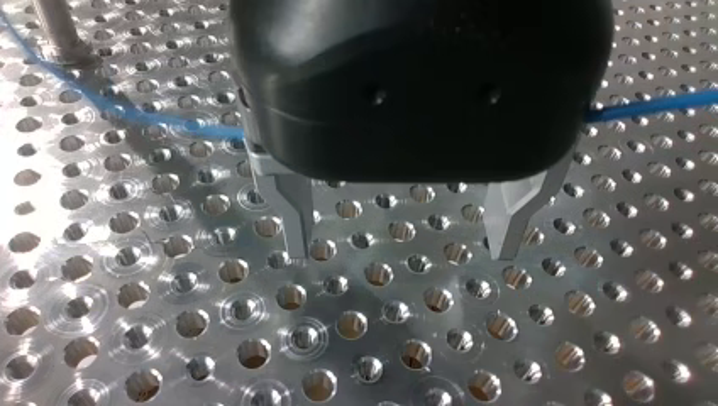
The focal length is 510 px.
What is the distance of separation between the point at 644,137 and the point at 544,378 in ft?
0.425

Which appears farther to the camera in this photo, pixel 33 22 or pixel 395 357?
pixel 33 22

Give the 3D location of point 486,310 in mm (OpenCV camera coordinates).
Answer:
(37, 28, 158)

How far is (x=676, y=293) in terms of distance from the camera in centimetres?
16.9

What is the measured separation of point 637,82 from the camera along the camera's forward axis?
24.9 centimetres

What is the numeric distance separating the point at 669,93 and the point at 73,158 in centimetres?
26.0

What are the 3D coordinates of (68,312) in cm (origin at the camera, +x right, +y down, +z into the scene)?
(-8.3, 2.6, 14.5)

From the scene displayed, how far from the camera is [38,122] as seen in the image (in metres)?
0.192

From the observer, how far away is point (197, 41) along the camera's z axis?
235mm

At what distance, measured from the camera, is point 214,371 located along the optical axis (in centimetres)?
13.8

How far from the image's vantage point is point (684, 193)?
20.2cm

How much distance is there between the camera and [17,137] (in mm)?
186

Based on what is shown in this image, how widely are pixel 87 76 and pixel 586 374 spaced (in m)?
0.214

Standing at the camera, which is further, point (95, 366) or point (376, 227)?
point (376, 227)

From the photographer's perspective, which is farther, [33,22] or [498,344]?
[33,22]

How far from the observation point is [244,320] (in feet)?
0.485

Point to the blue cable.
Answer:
[170, 122]

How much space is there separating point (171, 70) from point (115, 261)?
0.099 metres
